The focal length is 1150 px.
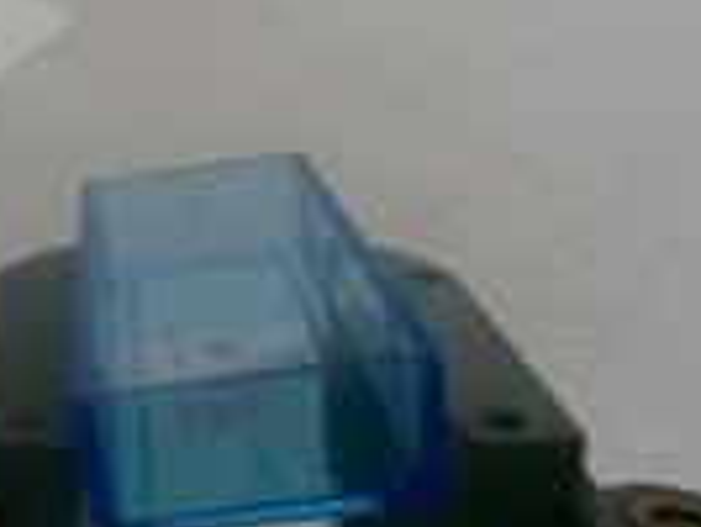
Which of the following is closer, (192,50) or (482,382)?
(482,382)

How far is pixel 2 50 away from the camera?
0.265 metres

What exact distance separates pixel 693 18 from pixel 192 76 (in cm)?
11.3

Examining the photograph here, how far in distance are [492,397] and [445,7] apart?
20.8 centimetres

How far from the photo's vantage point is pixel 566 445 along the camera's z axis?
79 millimetres

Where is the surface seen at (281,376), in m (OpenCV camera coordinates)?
(-0.005, 0.008, 0.083)

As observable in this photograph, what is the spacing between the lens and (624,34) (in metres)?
0.275

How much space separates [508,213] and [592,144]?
0.088ft

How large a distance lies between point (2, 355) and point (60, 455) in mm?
15

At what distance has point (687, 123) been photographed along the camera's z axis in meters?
0.260

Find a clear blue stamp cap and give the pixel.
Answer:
(255,345)

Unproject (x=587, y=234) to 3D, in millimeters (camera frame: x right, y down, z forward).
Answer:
(45, -6, 240)

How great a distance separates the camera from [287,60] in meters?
0.266

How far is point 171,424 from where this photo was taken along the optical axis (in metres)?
0.080

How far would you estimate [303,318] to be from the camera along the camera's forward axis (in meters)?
0.090

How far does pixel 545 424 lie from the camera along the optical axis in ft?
0.266

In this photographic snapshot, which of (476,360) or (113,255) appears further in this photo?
(113,255)

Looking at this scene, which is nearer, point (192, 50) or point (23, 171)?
point (23, 171)
